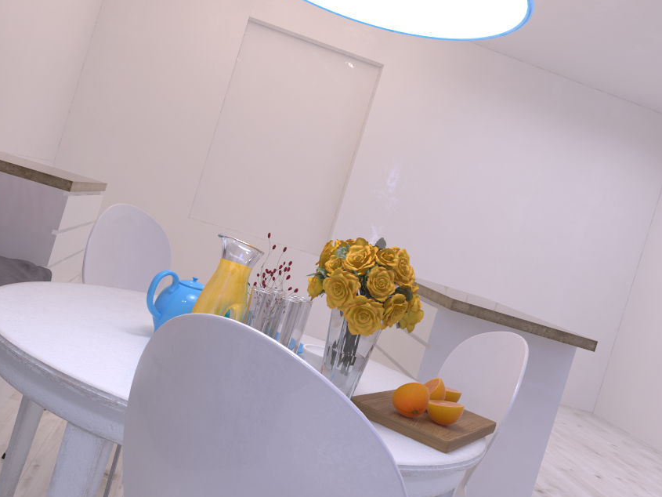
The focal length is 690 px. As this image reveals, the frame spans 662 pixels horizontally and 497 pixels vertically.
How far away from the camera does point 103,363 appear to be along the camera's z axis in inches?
47.5

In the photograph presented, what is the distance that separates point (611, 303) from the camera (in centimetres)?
666

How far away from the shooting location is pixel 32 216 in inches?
111

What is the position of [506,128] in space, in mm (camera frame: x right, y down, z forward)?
(1604, -1092, 6322)

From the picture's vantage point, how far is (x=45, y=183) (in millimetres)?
2821

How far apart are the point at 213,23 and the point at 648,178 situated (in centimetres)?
428

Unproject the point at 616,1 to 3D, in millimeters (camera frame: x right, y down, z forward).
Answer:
(1867, -1618, 4509)

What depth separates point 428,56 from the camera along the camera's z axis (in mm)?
6136

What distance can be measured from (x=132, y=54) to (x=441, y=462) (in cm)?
520

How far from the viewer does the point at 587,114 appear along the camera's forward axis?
21.2 ft

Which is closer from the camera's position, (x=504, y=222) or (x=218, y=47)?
(x=218, y=47)

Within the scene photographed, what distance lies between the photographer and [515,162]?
20.9 ft

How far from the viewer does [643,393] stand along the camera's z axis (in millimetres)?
6115

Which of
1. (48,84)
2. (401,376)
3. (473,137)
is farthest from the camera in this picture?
(473,137)

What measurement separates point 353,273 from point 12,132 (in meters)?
3.66

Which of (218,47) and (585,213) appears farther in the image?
(585,213)

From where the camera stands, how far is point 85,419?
3.61 feet

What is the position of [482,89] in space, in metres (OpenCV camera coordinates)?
(1.37, -1.44, 6.25)

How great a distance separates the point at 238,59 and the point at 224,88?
329 mm

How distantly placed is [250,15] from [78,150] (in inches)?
71.5

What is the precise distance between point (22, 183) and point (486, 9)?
84.2 inches

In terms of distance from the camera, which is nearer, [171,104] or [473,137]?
[171,104]

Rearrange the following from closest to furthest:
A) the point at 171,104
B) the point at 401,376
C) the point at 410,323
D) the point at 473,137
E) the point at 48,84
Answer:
1. the point at 410,323
2. the point at 401,376
3. the point at 48,84
4. the point at 171,104
5. the point at 473,137
